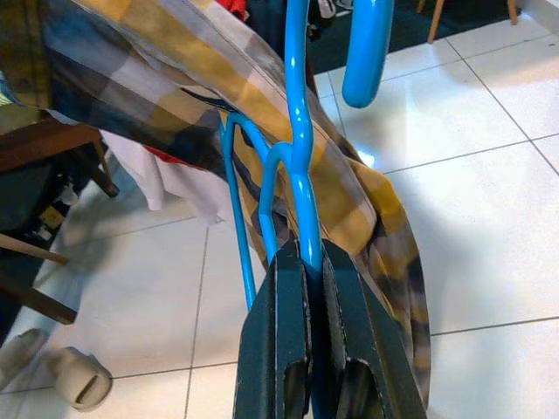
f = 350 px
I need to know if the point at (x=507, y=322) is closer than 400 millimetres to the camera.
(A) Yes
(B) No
(B) No
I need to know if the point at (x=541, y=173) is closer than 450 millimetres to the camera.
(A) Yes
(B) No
(B) No
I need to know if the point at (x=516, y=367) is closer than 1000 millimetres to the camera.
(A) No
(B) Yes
(B) Yes
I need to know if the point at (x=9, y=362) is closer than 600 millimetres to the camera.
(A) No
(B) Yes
(A) No
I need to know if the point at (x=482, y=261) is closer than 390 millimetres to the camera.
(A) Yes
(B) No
(B) No
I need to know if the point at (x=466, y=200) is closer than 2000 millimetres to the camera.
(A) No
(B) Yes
(B) Yes
